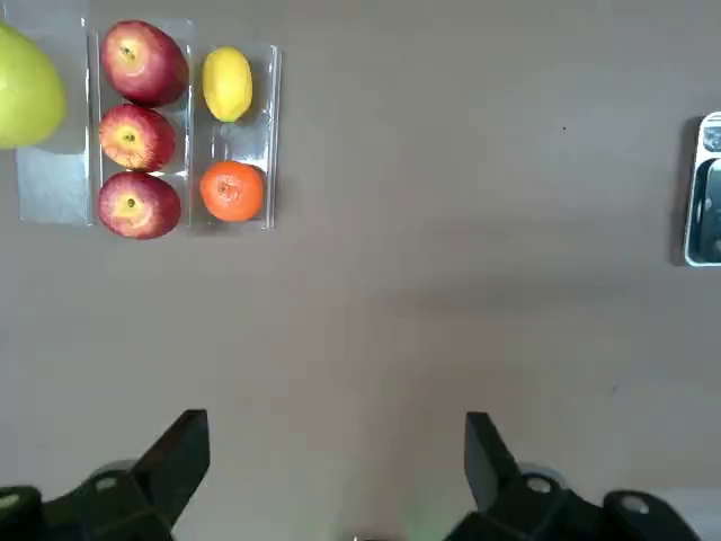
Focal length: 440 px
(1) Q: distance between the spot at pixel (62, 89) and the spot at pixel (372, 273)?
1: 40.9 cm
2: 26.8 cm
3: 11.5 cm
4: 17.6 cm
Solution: 1: 40.9 cm
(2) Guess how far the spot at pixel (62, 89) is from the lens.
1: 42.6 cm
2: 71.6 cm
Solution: 1: 42.6 cm
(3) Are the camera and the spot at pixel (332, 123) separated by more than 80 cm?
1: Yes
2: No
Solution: 2: No
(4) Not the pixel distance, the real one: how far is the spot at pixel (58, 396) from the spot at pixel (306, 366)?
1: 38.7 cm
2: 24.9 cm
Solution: 1: 38.7 cm
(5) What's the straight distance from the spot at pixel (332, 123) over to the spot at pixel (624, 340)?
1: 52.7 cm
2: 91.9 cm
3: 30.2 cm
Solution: 1: 52.7 cm
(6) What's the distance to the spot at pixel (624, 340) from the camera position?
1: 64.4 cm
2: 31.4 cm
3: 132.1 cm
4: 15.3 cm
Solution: 1: 64.4 cm
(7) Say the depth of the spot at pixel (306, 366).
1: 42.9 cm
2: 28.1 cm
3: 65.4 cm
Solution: 3: 65.4 cm
